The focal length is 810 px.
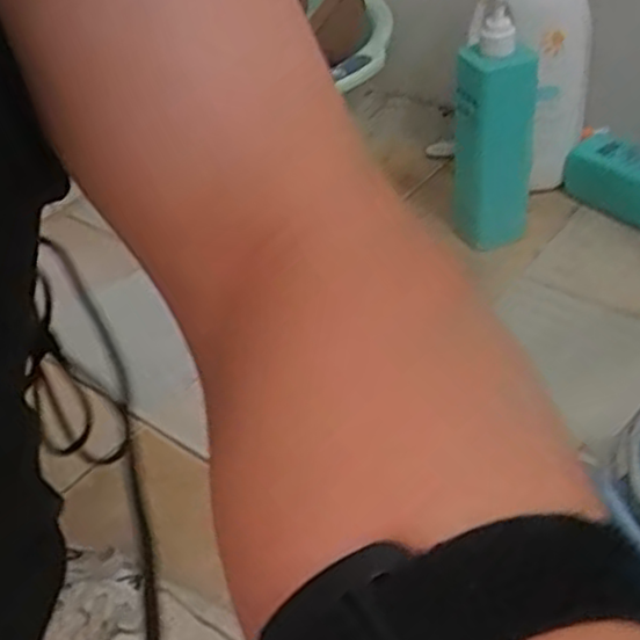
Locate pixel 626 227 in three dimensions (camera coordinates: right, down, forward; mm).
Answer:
(292, -88, 770)

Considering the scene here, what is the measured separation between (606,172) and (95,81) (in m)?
0.705

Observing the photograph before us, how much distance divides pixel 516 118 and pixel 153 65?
559 millimetres

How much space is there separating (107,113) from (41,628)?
31.7cm

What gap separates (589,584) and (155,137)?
0.124 m

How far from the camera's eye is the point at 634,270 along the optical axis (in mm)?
726

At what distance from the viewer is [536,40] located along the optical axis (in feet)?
2.492

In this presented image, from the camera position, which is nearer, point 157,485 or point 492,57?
point 157,485

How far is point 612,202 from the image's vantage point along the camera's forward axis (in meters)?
0.800

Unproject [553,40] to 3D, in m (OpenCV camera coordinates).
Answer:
(0.216, -0.259, 0.742)

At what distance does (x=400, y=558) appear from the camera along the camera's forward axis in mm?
137

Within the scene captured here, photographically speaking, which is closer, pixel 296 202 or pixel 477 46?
pixel 296 202

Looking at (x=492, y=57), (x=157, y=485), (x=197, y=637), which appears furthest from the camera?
(x=492, y=57)

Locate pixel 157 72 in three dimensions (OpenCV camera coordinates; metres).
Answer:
(-0.034, -0.052, 0.167)

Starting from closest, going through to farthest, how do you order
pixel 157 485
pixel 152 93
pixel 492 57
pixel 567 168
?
pixel 152 93, pixel 157 485, pixel 492 57, pixel 567 168

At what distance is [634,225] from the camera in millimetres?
785

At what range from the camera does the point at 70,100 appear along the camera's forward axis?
0.585ft

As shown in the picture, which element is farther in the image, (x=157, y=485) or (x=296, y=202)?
(x=157, y=485)

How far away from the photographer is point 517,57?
2.262 ft

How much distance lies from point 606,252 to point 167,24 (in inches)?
25.91

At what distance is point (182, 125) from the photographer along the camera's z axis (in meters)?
0.173

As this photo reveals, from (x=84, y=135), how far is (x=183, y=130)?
2.7 centimetres

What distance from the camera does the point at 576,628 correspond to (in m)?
0.126
